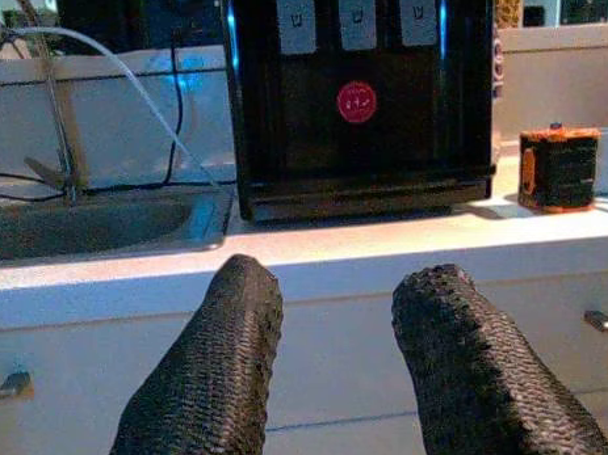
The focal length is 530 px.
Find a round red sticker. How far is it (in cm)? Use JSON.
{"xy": [357, 97], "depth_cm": 57.3}
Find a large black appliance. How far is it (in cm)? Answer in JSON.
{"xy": [357, 45], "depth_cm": 55.2}
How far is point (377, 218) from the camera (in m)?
0.553
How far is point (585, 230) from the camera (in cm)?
46.9
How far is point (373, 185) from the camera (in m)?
0.546
